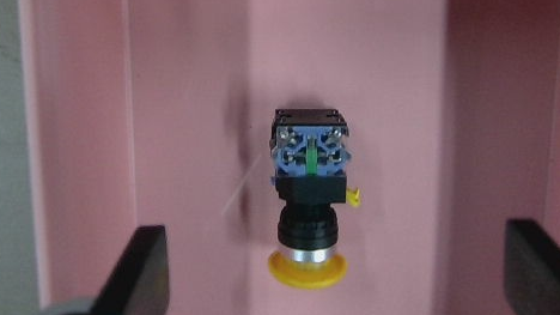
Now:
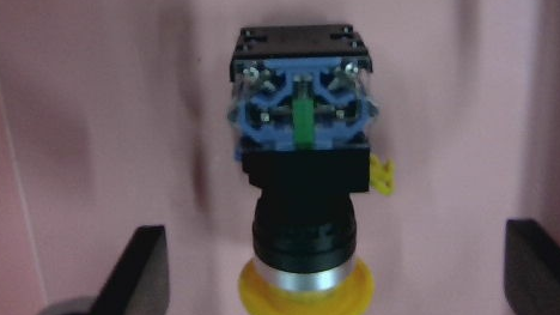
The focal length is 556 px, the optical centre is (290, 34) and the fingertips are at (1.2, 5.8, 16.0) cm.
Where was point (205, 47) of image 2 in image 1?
[254, 120]
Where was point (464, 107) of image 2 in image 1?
[401, 160]
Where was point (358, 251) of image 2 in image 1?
[338, 247]
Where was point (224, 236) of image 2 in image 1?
[256, 242]
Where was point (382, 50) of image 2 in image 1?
[354, 124]
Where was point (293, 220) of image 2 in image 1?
[303, 218]
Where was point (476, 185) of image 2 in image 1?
[410, 209]
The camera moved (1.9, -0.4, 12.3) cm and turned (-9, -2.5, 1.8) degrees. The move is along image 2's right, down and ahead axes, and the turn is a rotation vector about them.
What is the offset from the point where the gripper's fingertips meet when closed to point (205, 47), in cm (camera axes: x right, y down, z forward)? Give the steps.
Match in image 1: (254, 120)
Lens distortion: small
Corrected for the turn = (254, 120) rotated by (9, 2.5, -1.8) degrees = (280, 33)
Shift in x = 280 - 205 = 75 px
Pixels from centre = 280 - 290 = -10 px
Depth = (focal length * move right - pixels from centre * move ahead) / shift = (556 * 1.9 - (-10) * 12.3) / 75 = (1056.4 - (-123)) / 75 = 1179.4 / 75 = 15.7 cm
Right of the camera = (x - centre x) * depth / focal length = (205 - 290) * 15.7 / 556 = -2.4 cm
Down from the camera = (y - centre y) * depth / focal length = (47 - 34) * 15.7 / 556 = 0.4 cm
Offset = (right, down, depth) - fingertips = (-2.4, 0.4, 15.7) - (1.2, 5.8, 16.0) = (-3.6, -5.4, -0.3) cm
Is that point where the fingertips would close? no
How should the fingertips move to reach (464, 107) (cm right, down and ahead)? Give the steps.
Match in image 1: (401, 160)
Lens distortion: small
Corrected for the turn = (401, 160) rotated by (9, 2.5, -1.8) degrees = (426, 68)
Shift in y = 68 - 107 = -39 px
Pixels from centre = 68 - 34 = 34 px
Depth = (focal length * move down - pixels from centre * move ahead) / shift = (556 * (-0.4) - 34 * 12.3) / (-39) = (-222.4 - 418.2) / (-39) = -640.6 / (-39) = 16.4 cm
Right of the camera = (x - centre x) * depth / focal length = (464 - 290) * 16.4 / 556 = 5.1 cm
Down from the camera = (y - centre y) * depth / focal length = (107 - 34) * 16.4 / 556 = 2.2 cm
Offset = (right, down, depth) - fingertips = (5.1, 2.2, 16.4) - (1.2, 5.8, 16.0) = (3.9, -3.6, 0.4) cm
Is that point where the fingertips would close? no
